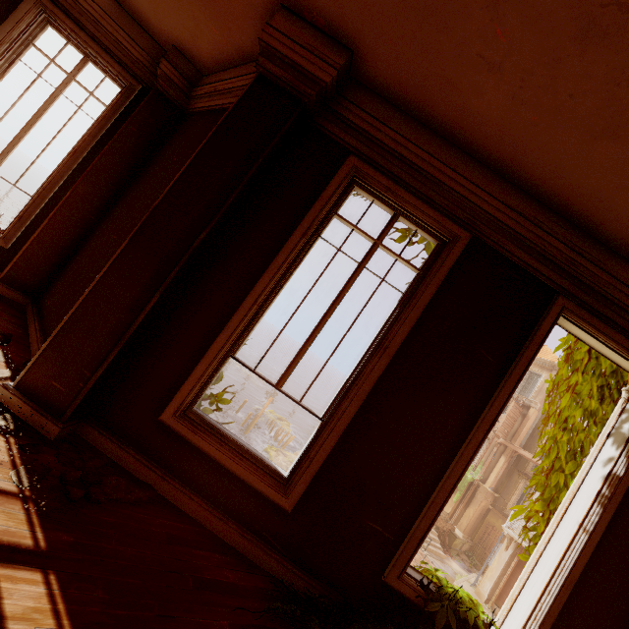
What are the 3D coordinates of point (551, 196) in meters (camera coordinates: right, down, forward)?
(2.00, -1.00, 2.65)

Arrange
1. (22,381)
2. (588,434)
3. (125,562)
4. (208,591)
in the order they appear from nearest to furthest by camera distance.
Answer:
(125,562), (208,591), (22,381), (588,434)

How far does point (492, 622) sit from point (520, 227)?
3.36m

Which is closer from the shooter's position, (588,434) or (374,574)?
(374,574)

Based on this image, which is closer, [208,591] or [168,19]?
[208,591]

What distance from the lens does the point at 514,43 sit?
6.24 feet

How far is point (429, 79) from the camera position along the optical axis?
7.91 feet

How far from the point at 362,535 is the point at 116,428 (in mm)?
2209

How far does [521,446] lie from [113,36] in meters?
34.4

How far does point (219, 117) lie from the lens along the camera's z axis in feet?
11.6

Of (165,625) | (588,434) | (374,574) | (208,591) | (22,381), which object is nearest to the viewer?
(165,625)

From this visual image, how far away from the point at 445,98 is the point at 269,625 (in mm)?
3987

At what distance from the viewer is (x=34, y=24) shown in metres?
3.89

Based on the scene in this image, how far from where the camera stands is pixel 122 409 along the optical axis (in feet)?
8.60

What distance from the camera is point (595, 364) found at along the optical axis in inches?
150

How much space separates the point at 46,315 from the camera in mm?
3564

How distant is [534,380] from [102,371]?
34.3m

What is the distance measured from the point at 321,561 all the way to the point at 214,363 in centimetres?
184

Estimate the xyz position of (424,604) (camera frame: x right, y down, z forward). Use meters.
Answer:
(0.86, 2.29, 2.48)

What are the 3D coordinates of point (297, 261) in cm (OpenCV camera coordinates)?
(-16, -48, 285)

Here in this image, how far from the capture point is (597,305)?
2779 millimetres

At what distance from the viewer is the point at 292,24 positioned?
262 cm

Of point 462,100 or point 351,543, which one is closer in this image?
point 462,100
